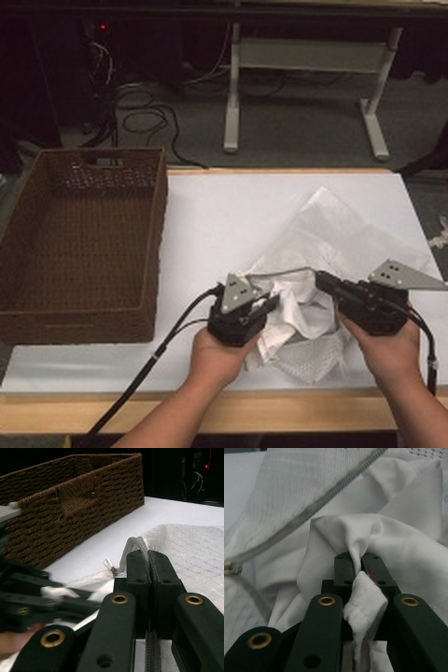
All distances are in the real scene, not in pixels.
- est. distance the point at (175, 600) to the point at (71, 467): 632 millimetres
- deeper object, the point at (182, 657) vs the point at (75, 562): The point at (75, 562)
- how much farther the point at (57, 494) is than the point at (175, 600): 273 millimetres
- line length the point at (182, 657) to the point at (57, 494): 336 millimetres
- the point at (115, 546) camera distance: 384 millimetres
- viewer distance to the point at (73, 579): 333 millimetres
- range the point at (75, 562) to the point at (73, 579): 48 millimetres
